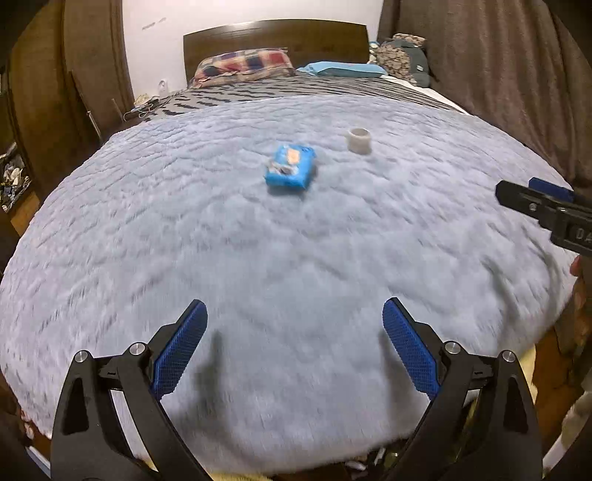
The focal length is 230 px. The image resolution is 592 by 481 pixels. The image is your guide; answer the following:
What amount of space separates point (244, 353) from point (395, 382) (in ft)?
0.30

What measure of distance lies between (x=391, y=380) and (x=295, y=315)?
2.87 inches

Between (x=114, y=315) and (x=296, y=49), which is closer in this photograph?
(x=114, y=315)

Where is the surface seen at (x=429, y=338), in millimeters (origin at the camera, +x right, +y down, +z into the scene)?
(52, 40, 73)

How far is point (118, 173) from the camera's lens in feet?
0.96

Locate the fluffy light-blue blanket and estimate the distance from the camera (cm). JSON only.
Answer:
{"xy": [259, 259], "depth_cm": 16.5}

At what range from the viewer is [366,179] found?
24.5 cm

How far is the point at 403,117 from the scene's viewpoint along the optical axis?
17.23 inches

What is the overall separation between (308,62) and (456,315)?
1868mm

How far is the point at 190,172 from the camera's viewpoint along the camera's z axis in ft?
0.86

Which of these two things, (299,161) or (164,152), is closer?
(299,161)

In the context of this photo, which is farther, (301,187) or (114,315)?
(301,187)

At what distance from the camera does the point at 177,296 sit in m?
0.14

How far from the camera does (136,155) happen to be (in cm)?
34.2

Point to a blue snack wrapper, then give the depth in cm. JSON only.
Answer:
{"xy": [291, 167], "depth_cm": 23.5}

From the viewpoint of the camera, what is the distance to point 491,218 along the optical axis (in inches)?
7.32

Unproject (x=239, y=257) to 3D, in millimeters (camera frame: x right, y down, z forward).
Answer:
(-42, 14, 165)

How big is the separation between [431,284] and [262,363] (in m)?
0.13

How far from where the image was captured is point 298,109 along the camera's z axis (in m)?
0.48

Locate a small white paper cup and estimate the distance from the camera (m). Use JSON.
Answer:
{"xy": [359, 140], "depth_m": 0.281}
